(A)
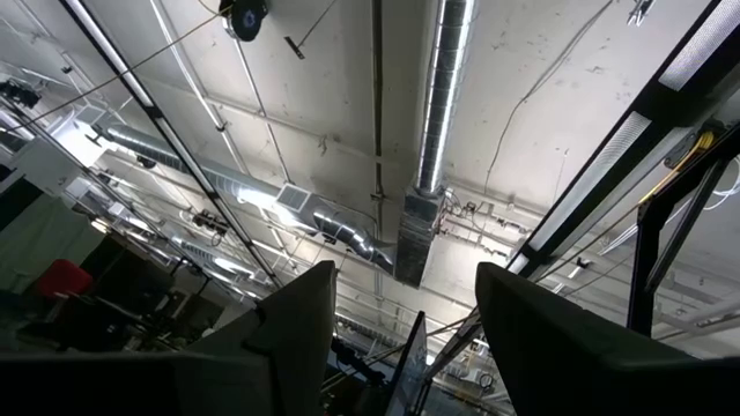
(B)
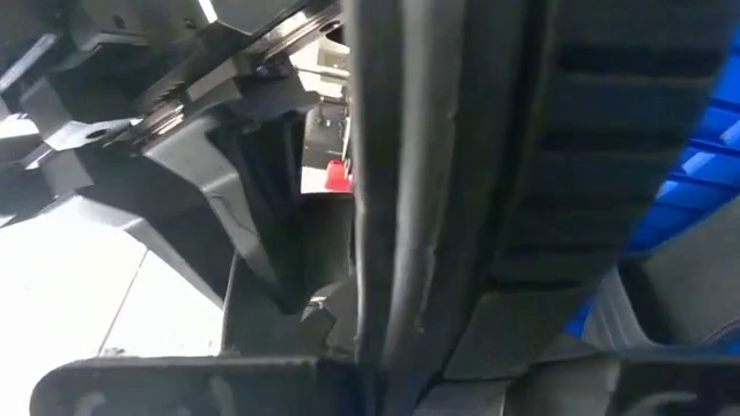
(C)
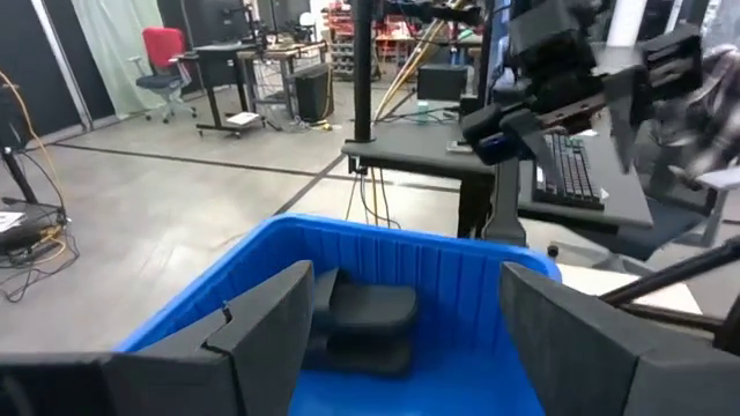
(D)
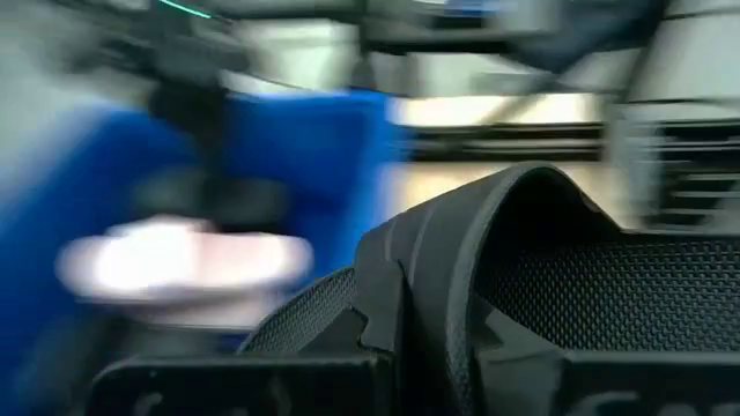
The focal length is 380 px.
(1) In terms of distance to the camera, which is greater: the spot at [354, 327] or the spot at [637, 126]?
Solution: the spot at [637, 126]
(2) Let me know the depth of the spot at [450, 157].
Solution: 0.63 metres
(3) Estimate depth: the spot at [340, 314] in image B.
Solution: 0.07 metres
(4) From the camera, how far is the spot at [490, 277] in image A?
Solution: 0.09 metres
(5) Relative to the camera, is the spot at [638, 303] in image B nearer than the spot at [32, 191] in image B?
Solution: no
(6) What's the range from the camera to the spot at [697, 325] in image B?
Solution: 0.26 metres
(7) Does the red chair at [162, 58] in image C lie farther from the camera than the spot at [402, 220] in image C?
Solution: yes
